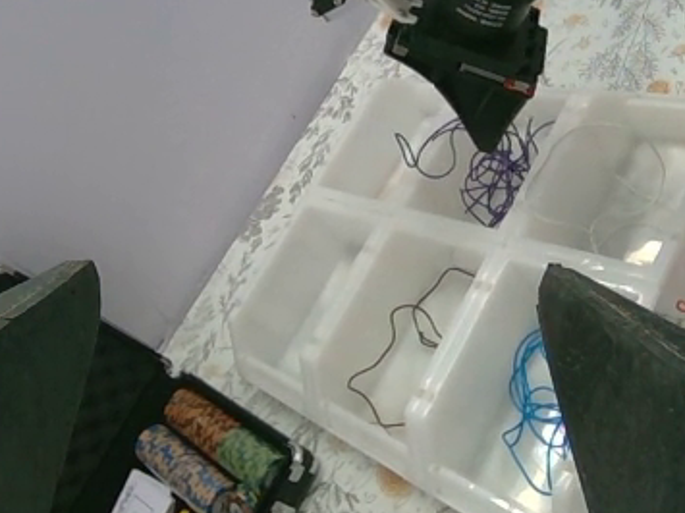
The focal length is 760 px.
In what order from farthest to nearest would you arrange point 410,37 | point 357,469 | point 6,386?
point 357,469
point 410,37
point 6,386

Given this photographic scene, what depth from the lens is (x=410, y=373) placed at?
653 mm

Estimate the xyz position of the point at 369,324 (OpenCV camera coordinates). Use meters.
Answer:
(0.023, 0.057, 0.648)

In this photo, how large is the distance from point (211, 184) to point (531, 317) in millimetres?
451

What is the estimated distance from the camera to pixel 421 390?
544mm

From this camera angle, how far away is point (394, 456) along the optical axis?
579 mm

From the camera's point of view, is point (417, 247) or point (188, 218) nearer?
point (417, 247)

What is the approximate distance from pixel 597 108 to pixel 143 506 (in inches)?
21.22

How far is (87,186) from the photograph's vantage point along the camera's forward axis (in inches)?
31.28

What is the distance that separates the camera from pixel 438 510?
58.1cm

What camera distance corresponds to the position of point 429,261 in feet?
2.15

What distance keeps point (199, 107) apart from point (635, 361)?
2.630ft

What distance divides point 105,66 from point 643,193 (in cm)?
54.2

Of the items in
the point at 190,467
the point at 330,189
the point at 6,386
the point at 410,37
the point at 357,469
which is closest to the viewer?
the point at 6,386

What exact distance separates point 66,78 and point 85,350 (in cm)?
68.5

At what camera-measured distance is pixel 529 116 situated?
691 mm

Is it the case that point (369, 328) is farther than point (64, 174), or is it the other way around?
point (64, 174)

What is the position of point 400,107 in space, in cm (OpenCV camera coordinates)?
(6.1, -15.8, 78.8)

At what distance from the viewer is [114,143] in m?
0.80

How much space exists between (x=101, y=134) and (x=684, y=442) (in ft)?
2.54

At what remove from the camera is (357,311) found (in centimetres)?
63.5

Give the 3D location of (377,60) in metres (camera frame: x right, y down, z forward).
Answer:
(0.043, -0.242, 0.920)

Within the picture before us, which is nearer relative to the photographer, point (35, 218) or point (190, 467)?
point (190, 467)
